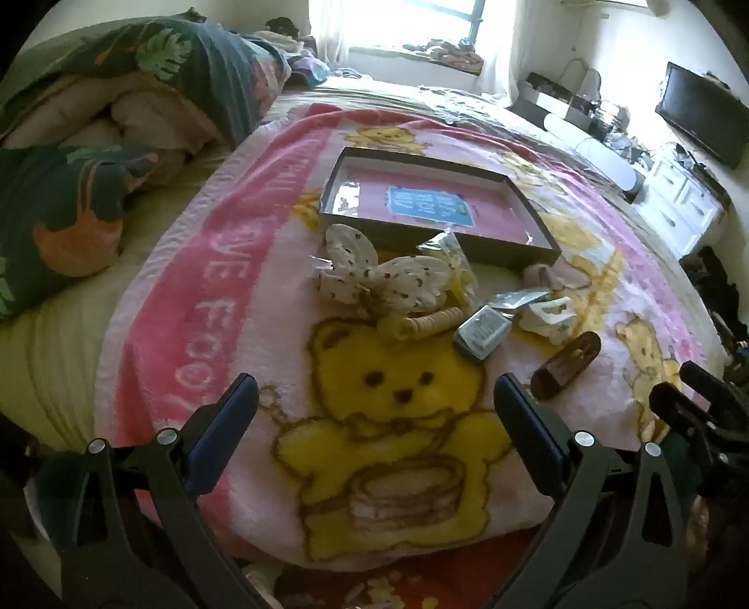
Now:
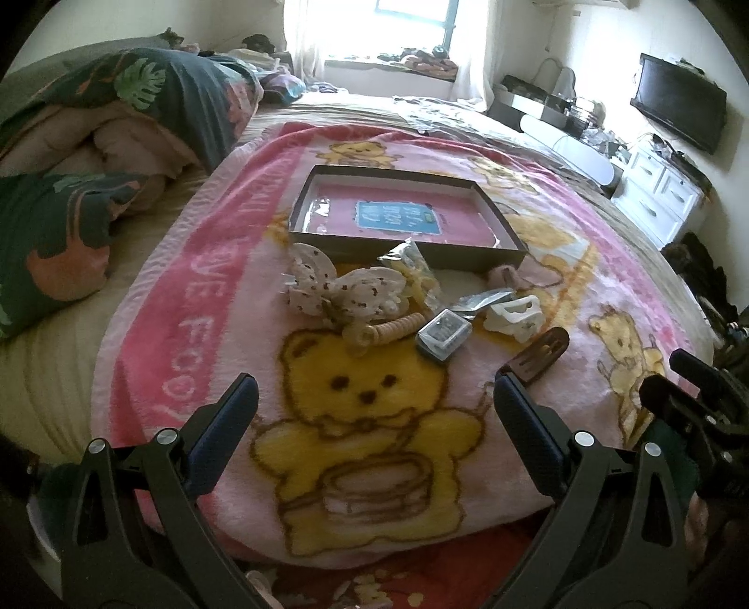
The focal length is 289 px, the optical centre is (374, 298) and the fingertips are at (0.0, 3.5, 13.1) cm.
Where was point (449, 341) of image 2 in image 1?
[489, 339]
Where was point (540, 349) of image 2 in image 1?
[573, 353]
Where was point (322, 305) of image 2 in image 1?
[359, 293]
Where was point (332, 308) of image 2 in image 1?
[370, 298]
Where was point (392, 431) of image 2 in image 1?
[428, 433]
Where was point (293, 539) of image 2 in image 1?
[312, 545]
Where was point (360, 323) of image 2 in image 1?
[397, 315]
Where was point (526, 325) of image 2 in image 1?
[562, 328]
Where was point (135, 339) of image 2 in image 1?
[146, 321]
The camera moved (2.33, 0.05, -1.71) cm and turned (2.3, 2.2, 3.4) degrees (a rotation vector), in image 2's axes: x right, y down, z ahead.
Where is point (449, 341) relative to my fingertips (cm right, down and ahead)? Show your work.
In image 1: (489, 339)
Lens distortion: too large to triangulate
Estimated depth ~ 24.2 cm
Right of the camera ~ 6.5 cm
Down from the camera ~ 3.7 cm
From the fingertips = (right, down, depth) - fingertips = (6.5, 3.7, 24.2) - (0.0, 3.5, 13.1) = (6.5, 0.2, 11.1) cm
Between the fingers? no
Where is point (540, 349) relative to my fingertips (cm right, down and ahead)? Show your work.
In image 1: (573, 353)
Lens distortion: too large to triangulate
Estimated depth ~ 25.8 cm
Right of the camera ~ 17.0 cm
Down from the camera ~ 5.2 cm
From the fingertips = (right, down, depth) - fingertips = (17.0, 5.2, 25.8) - (0.0, 3.5, 13.1) = (17.0, 1.7, 12.7) cm
Between the fingers? no
